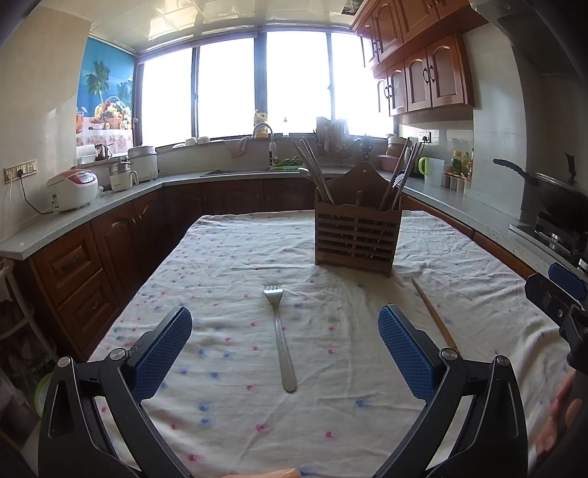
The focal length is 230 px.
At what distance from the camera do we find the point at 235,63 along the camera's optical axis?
5.466 feet

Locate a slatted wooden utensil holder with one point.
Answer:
(357, 235)

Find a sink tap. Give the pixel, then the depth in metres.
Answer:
[272,147], 1.684 metres

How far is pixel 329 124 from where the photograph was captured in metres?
1.585

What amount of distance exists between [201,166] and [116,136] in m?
0.940

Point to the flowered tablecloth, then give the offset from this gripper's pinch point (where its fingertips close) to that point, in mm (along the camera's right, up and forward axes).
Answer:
(228,257), offset (-108, 3, 313)

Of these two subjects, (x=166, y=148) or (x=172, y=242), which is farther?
(x=166, y=148)

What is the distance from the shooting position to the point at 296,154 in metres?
1.791

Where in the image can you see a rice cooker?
(72, 189)

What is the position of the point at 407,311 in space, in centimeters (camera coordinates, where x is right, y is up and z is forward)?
(17.6, -9.9, 27.4)

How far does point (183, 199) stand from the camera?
1.420m

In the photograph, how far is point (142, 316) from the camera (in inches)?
10.61

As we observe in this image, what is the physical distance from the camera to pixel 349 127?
6.185 ft

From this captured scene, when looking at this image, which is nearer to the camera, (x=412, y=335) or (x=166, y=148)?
(x=412, y=335)

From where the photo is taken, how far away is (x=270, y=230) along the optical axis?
576 millimetres

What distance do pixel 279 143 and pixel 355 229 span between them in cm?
162.3

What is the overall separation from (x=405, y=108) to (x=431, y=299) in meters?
1.502

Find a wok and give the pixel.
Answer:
(562, 194)

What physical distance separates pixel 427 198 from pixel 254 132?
1.391 meters

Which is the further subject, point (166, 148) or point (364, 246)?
point (166, 148)

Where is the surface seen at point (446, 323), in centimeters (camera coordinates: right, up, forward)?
(22.6, -11.3, 23.7)

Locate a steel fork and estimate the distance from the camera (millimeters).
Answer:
[281, 338], 248 millimeters

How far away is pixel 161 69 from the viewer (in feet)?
5.291
